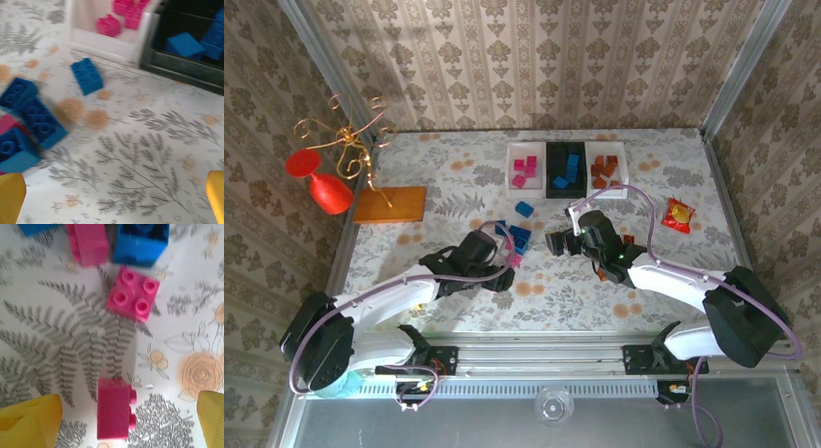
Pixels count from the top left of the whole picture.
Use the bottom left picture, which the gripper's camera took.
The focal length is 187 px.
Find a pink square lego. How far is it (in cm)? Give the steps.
Pixel: (133, 294)
Edge pixels: (113, 287), (153, 303)
Span in pixels = sqrt((153 - 113)^2 + (303 - 287)^2) = 43 px
Real span ≈ 3.1 cm
Depth = focal length * real span / span in pixels = 187 * 3.1 / 43 = 13.5 cm
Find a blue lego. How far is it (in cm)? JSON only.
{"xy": [141, 240], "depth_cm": 11.1}
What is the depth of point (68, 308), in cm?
14.3
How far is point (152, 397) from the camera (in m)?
0.149
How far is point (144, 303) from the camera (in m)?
0.131
